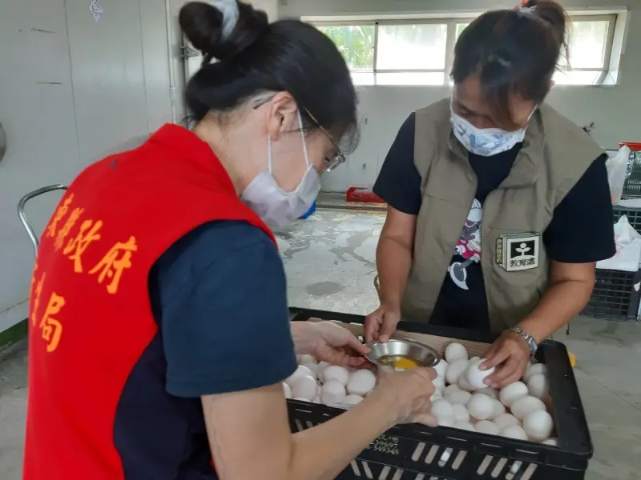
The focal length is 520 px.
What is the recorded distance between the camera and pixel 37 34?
8.18 ft

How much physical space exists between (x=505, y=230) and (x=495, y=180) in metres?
0.13

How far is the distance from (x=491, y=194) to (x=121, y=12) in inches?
114

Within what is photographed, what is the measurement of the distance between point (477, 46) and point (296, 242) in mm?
3533

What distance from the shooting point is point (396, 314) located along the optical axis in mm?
1195

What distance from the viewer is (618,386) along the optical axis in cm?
224

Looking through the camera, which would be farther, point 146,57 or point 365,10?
point 365,10

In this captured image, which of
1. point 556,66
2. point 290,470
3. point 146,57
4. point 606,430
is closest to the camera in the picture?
point 290,470

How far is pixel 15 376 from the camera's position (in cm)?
230

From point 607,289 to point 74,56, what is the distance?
10.3 feet

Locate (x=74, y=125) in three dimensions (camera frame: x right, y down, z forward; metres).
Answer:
(-1.34, -0.62, 2.81)

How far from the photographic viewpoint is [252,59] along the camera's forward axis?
0.62 metres

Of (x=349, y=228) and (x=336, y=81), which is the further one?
(x=349, y=228)

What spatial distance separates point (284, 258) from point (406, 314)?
2711 millimetres

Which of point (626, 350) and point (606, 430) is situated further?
point (626, 350)

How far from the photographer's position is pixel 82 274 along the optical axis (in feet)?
1.74

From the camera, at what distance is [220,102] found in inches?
25.1

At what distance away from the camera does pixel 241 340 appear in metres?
0.50

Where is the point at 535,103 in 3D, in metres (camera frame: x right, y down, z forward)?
(0.44, -0.28, 1.05)

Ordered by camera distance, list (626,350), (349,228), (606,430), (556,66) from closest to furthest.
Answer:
(556,66), (606,430), (626,350), (349,228)

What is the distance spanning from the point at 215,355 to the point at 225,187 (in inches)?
7.7

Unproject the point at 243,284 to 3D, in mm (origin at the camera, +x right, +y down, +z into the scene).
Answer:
(-74, 43, 498)

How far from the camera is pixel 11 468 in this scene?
5.64 feet
